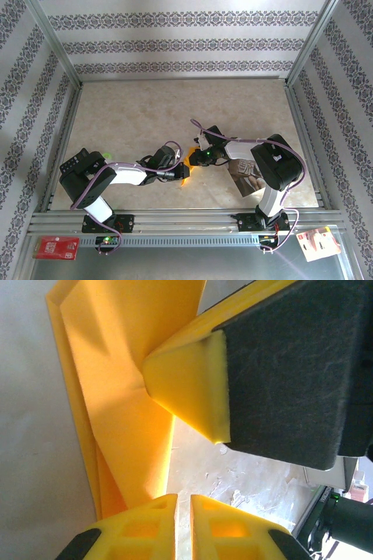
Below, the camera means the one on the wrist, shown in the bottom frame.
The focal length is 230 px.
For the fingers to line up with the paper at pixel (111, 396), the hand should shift 1.1 in left.
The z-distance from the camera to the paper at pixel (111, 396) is 3.3 in.
